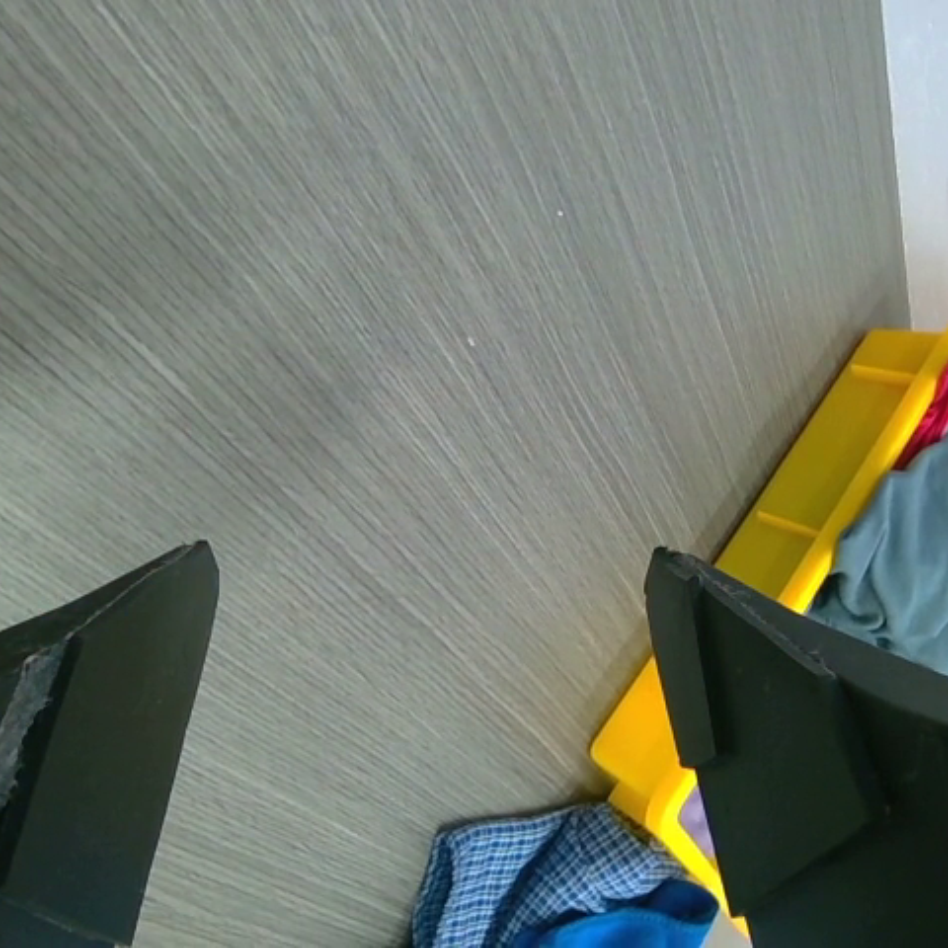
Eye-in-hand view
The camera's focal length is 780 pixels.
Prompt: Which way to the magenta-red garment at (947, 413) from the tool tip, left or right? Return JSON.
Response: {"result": "right"}

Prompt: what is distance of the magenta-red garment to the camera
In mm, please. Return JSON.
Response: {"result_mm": 457}

